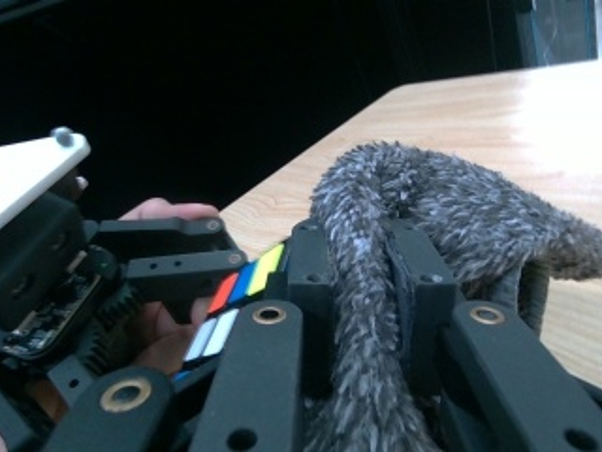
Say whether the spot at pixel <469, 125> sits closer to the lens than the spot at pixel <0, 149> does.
no

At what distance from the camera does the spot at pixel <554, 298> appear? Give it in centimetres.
22.6

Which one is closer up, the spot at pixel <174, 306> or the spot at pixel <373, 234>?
spot at pixel <373, 234>

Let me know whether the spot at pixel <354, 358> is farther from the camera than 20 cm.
no

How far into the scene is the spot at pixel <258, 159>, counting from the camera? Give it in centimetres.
124.5

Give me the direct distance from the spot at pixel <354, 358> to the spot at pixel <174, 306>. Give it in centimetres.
13.3

